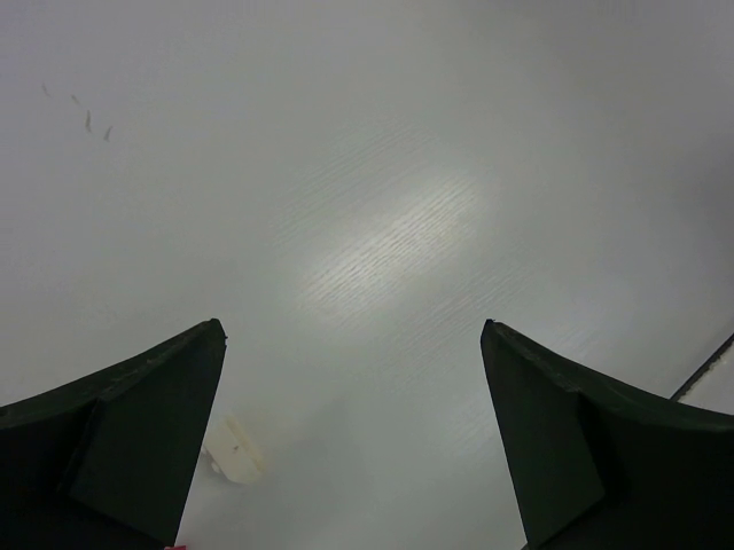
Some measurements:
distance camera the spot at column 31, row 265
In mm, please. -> 328 millimeters.
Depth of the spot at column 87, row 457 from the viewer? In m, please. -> 0.079 meters.
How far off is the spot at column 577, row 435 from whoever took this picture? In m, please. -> 0.083 meters.
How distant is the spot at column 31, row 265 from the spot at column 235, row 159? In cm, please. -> 16.9 centimeters.
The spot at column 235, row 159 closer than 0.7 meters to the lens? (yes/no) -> Yes.
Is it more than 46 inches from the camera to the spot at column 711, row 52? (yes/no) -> No.
